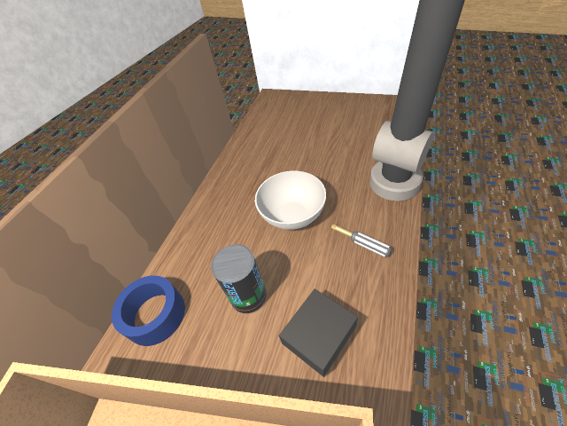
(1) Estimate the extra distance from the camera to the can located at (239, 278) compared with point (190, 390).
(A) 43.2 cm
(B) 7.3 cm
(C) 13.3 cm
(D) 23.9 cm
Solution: (C)
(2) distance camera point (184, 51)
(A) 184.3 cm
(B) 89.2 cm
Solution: (B)
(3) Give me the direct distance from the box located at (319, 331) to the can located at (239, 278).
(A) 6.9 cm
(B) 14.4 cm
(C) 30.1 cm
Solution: (B)
